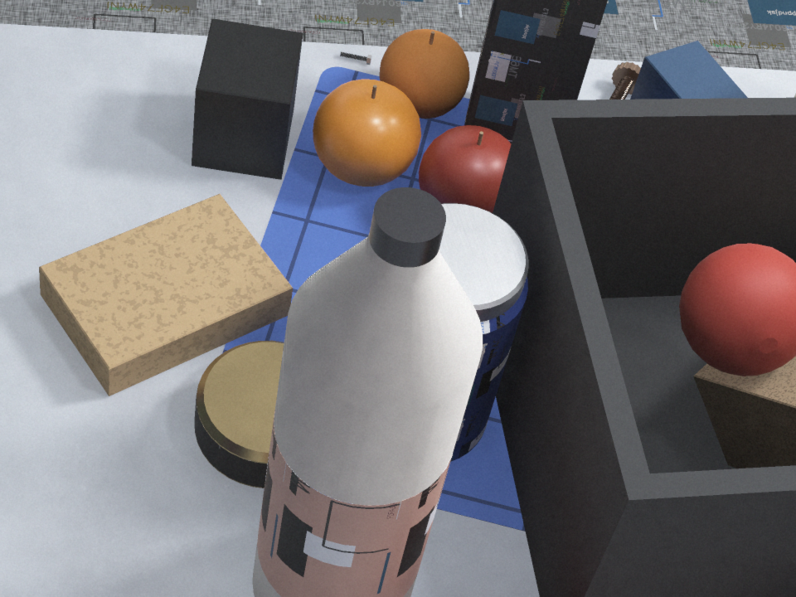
Which one's nearer, the bolt seen at 357,57 or the box seen at 164,293?
[A] the box
[B] the bolt
A
Which one's nearer, the bottle seen at 366,411 or point 460,447?
[A] point 460,447
[B] the bottle seen at 366,411
B
Which one's nearer, point 291,120 or point 323,14?
[A] point 323,14
[B] point 291,120
B
Which one's nearer, point 624,450 or point 158,367?
[A] point 158,367
[B] point 624,450
B
If you measured straight from the box seen at 164,293 to the bottle seen at 366,411 with a ruler, what would you get?
[A] 7 inches
[B] 12 inches
[C] 4 inches
[D] 2 inches
B
